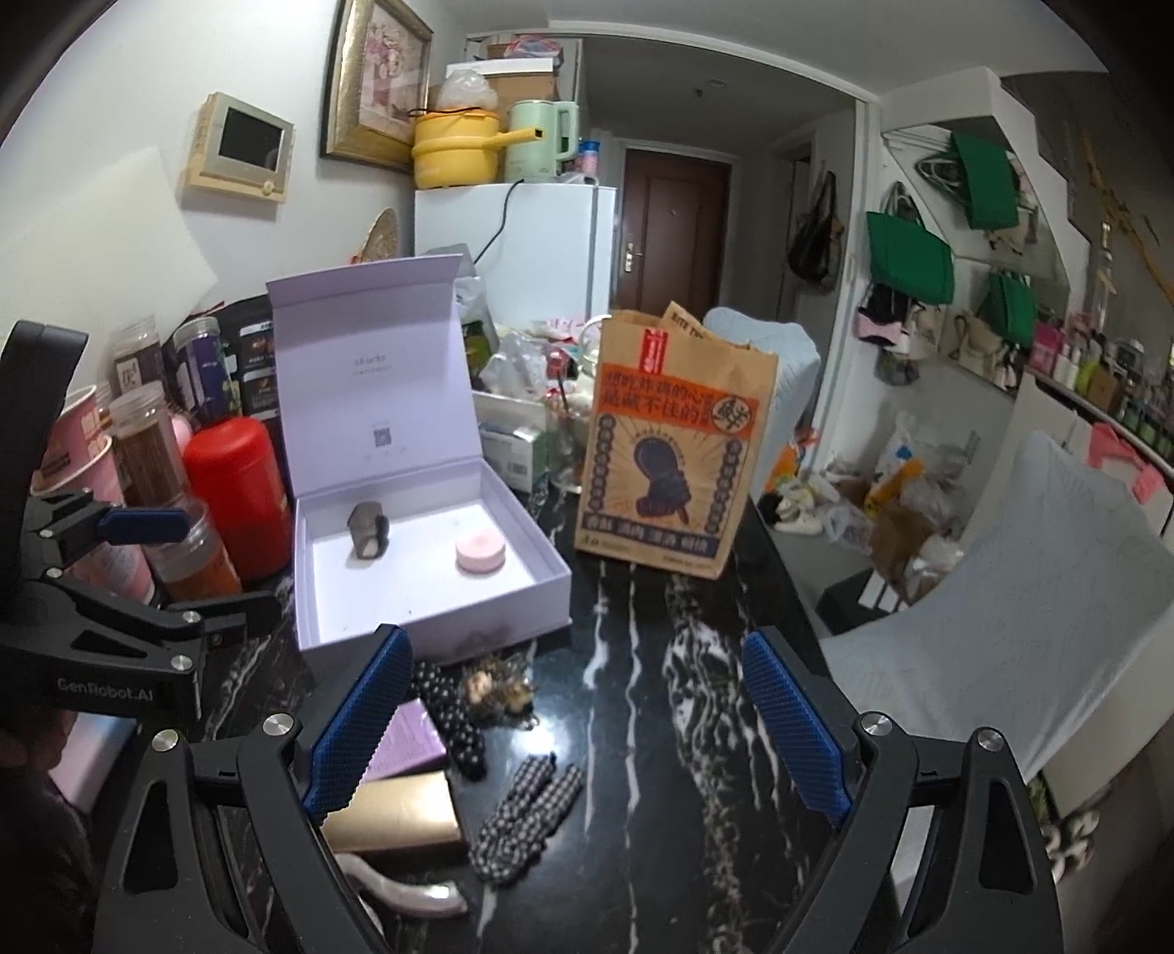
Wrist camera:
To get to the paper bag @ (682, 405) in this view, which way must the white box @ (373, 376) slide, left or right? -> right
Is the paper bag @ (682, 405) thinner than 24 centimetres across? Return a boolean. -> true
